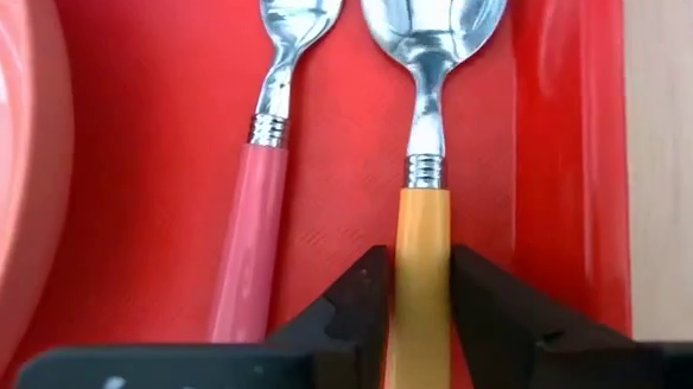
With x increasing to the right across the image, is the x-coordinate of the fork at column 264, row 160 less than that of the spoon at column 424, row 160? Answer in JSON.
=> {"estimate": "yes"}
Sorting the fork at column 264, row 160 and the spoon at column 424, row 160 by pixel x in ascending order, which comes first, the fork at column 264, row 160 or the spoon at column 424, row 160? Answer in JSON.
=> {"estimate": "the fork"}
